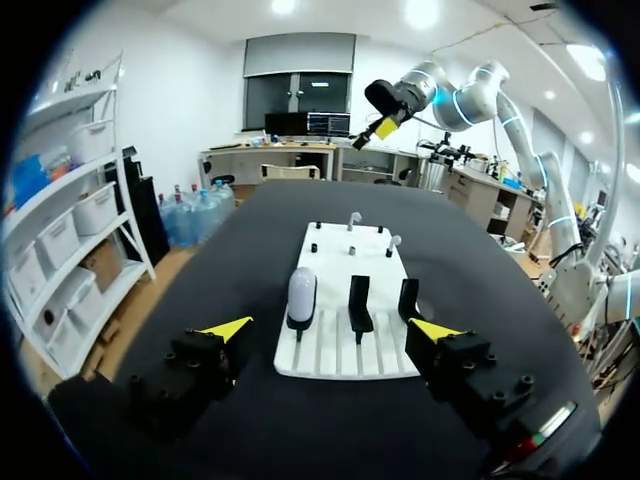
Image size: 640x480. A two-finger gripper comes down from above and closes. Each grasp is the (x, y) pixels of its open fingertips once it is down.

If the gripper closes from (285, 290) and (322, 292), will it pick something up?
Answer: Yes

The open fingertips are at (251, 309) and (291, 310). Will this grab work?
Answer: No

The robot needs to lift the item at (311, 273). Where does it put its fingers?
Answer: [[279, 304], [325, 308]]

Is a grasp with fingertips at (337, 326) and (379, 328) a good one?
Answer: Yes

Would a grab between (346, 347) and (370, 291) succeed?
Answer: Yes

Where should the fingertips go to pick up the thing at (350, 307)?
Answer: [[338, 314], [376, 315]]

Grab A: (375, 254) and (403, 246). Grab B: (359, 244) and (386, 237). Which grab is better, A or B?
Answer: A

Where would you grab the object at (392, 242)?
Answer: [[380, 254], [401, 248]]

